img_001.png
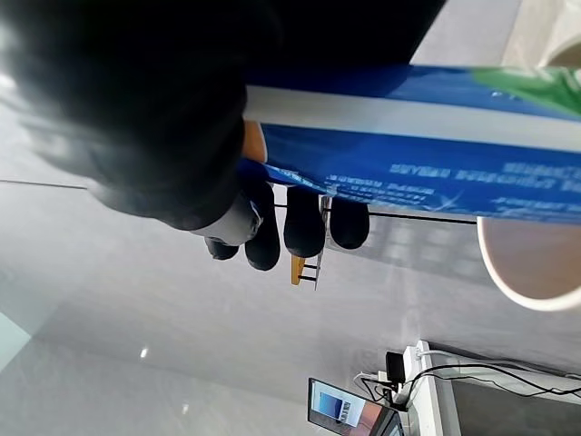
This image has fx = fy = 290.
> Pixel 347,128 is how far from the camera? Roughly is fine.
around 3 inches
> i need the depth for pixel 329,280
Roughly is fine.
around 27 inches
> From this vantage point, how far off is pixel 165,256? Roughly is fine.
around 31 inches
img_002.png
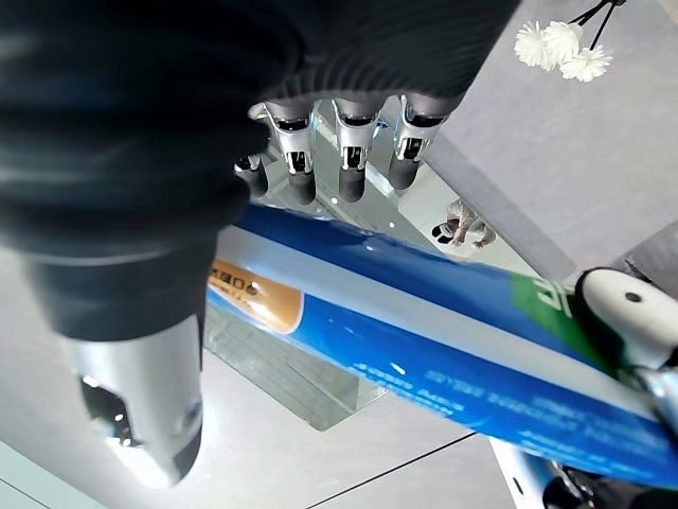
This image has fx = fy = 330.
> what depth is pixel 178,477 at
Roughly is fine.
around 4 inches
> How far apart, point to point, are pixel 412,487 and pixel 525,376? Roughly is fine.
around 32 inches
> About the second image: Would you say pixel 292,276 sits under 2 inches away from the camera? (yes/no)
no
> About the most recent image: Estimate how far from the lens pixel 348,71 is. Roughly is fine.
around 3 inches
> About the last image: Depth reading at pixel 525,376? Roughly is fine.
around 3 inches
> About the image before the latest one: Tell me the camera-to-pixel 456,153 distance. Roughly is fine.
around 3 inches
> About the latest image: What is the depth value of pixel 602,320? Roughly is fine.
around 4 inches
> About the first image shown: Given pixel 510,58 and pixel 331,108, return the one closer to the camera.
pixel 331,108
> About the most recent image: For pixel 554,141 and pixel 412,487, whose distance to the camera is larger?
pixel 412,487
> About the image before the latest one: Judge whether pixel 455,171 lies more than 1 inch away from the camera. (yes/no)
yes
